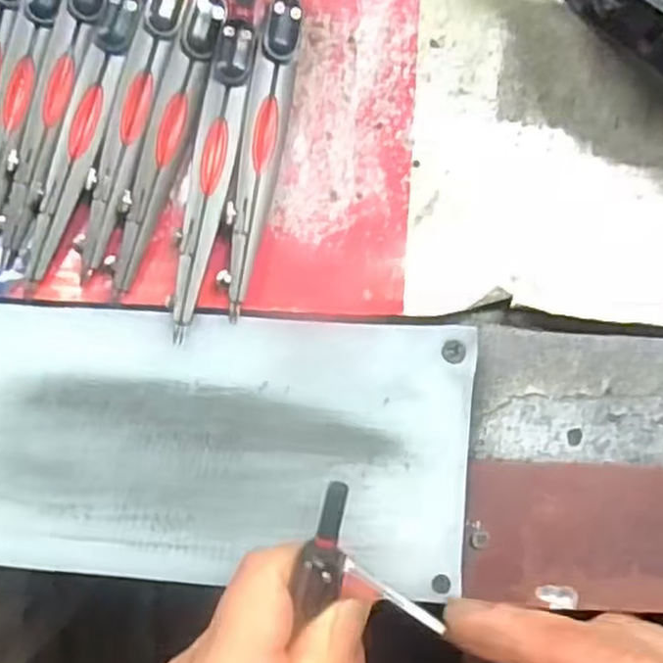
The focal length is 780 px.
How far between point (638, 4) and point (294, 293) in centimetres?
13.6

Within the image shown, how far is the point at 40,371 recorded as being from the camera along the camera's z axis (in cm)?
27.2

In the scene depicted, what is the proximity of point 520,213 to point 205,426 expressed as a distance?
13.1 centimetres

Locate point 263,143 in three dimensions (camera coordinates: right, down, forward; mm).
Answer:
(-24, -65, 276)

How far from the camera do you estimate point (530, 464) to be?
273 mm

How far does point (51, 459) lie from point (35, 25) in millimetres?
155

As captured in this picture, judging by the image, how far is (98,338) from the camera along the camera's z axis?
27.2 cm

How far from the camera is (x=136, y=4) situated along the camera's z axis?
28.1cm

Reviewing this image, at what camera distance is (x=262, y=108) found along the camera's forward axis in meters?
0.277

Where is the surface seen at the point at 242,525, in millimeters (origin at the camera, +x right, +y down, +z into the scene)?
(-31, 67, 266)

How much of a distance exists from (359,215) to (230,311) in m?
0.057

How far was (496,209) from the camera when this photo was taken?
27.7cm

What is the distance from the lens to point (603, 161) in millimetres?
281

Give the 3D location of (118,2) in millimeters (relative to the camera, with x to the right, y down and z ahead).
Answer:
(-76, -116, 281)

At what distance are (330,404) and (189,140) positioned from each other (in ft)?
0.345

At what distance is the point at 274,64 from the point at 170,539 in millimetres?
170

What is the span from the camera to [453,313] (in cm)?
27.1

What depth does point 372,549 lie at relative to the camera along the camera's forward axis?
0.262 metres
